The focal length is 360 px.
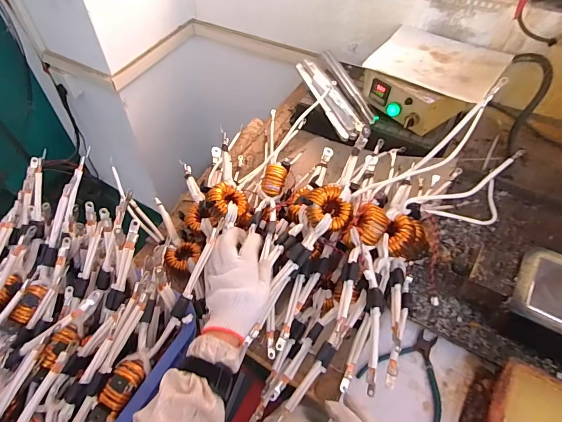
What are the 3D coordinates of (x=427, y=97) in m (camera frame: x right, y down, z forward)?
(0.290, -0.222, 0.796)

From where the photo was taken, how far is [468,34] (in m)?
0.914

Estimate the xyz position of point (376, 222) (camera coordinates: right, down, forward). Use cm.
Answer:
(15.1, 2.4, 60.9)

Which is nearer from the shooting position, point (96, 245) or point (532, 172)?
point (96, 245)

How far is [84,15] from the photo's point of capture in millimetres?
964

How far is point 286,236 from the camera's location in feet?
2.040

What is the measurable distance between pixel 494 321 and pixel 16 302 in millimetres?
740

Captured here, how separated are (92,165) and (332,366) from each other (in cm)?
137.4

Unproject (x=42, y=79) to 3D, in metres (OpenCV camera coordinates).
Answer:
(-0.884, -0.479, 1.263)

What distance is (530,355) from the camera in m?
0.603

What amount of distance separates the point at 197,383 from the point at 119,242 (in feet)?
0.762

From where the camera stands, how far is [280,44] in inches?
45.91

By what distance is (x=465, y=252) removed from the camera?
2.366 ft

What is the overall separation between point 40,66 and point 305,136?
3.272ft

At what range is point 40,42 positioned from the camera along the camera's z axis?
1.129 metres

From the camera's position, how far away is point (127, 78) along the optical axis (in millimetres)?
1116

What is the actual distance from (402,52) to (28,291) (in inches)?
35.48

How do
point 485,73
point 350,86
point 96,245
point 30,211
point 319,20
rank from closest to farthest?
point 96,245, point 30,211, point 485,73, point 350,86, point 319,20

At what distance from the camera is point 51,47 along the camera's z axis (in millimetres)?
1131

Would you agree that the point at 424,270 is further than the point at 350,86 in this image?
No

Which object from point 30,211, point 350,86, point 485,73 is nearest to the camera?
point 30,211

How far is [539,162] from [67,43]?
133.4cm

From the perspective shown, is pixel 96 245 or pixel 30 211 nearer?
pixel 96 245
